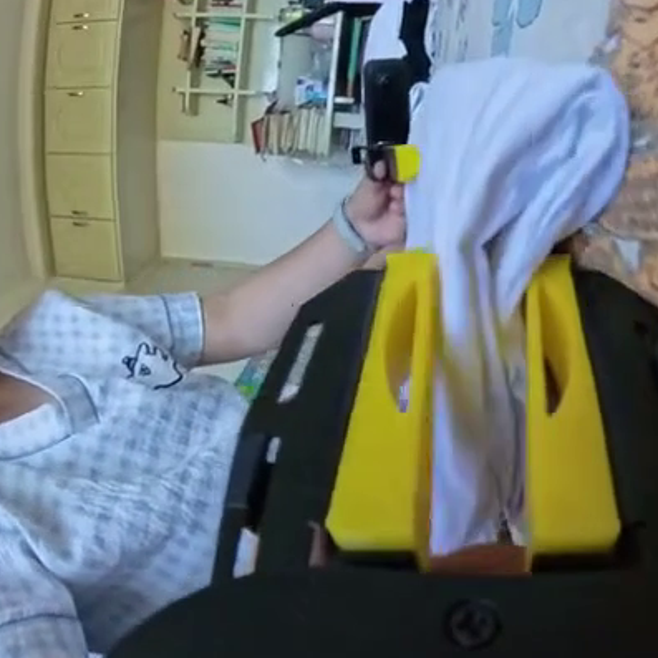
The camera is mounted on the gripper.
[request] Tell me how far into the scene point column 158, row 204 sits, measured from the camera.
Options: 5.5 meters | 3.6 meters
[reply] 3.6 meters
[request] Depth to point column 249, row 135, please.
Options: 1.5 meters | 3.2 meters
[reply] 3.2 meters
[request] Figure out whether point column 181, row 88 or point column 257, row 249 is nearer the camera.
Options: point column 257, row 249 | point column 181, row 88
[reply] point column 181, row 88
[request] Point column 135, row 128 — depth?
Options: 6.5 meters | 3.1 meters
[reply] 3.1 meters
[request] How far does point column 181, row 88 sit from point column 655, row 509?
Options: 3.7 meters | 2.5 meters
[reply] 3.7 meters
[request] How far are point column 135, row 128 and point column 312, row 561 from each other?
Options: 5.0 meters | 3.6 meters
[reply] 3.6 meters
